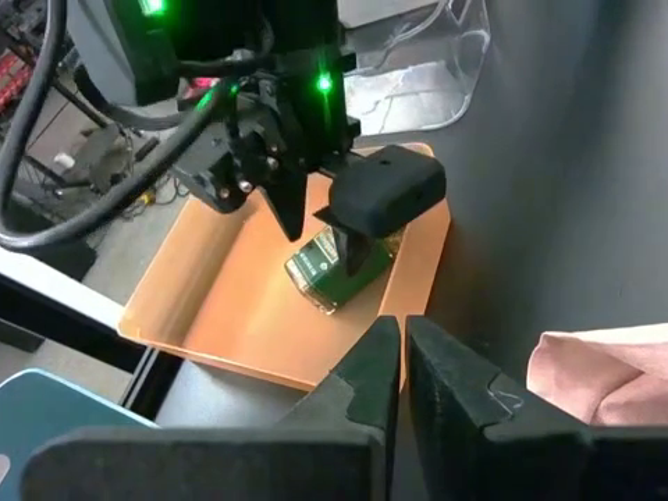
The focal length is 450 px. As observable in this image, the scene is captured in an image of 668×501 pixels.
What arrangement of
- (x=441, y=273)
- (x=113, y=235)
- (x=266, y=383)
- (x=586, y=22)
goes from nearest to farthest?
(x=441, y=273) < (x=266, y=383) < (x=586, y=22) < (x=113, y=235)

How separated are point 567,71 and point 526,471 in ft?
1.410

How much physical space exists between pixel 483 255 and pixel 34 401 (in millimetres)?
344

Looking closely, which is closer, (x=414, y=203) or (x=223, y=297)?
(x=414, y=203)

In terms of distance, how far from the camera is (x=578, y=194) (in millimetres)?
316

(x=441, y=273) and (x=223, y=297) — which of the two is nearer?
(x=441, y=273)

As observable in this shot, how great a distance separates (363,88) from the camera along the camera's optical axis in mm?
532

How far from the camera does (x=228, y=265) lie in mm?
478

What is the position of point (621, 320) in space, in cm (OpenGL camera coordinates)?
(17.0, -4.2, -25.6)

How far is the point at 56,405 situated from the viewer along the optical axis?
340 mm

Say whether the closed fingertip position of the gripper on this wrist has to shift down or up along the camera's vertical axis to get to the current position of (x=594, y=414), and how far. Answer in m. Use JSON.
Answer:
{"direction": "down", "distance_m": 0.064}

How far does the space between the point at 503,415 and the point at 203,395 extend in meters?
0.382

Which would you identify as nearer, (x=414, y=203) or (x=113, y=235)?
(x=414, y=203)

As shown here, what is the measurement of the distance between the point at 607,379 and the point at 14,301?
130.8 cm

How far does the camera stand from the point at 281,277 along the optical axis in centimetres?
42.6

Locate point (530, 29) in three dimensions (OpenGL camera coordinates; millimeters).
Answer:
(198, 222, -441)

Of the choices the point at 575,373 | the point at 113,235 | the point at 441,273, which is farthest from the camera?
the point at 113,235

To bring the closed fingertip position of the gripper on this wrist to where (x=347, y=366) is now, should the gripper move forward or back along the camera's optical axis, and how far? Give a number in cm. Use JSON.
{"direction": "back", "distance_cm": 3.2}

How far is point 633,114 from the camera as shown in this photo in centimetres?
32.8

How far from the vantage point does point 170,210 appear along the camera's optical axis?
249.2 centimetres

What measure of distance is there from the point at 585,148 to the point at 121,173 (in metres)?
3.189

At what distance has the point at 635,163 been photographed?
30.5cm

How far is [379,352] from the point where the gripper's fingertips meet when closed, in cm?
2.8

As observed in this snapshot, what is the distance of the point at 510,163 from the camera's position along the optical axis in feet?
1.192

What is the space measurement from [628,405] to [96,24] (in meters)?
0.295

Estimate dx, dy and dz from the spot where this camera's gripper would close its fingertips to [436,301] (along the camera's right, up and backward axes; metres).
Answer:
(0.059, -0.017, -0.221)

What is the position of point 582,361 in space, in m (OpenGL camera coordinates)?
(0.129, -0.058, -0.226)
